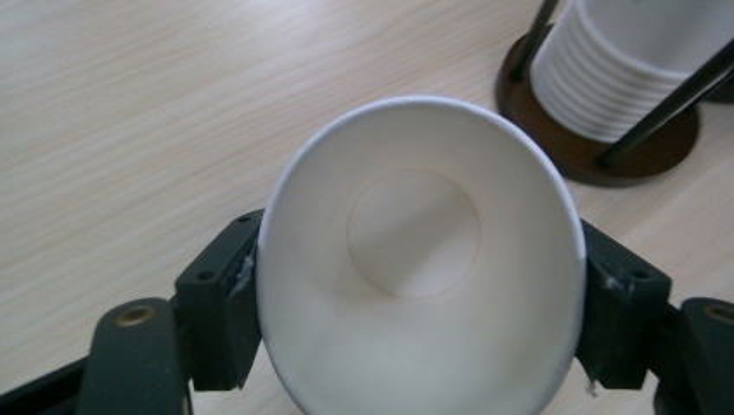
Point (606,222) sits 186 millimetres from the camera.
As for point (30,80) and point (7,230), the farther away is point (30,80).
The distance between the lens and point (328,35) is 230 millimetres.
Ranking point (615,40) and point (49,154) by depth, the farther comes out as point (49,154).
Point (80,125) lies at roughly 197 millimetres from the camera.
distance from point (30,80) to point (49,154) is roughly 54 millimetres
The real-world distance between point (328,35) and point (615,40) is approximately 152 millimetres.
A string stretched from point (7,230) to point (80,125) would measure 62 millimetres.
